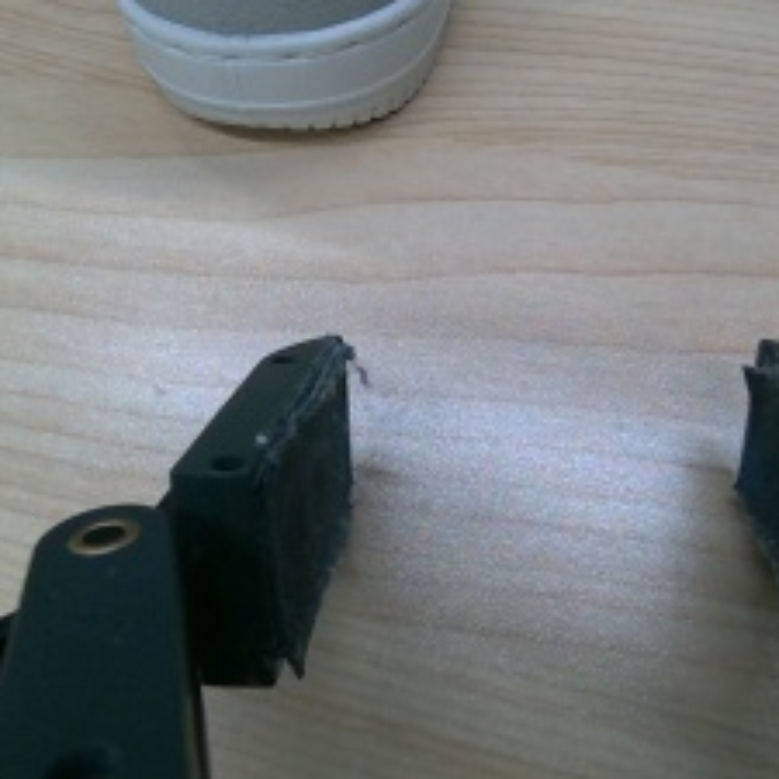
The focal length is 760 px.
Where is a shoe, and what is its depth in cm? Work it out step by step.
Pixel: (285, 39)
Edge pixels: (136, 41), (441, 41)
Span in pixels = 441 - 136 = 305 px
Physical span: about 5.2 cm
Depth = focal length * physical span / span in pixels = 760 * 5.2 / 305 = 13.0 cm
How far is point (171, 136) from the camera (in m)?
0.14
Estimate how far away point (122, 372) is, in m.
0.12
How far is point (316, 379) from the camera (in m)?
0.08
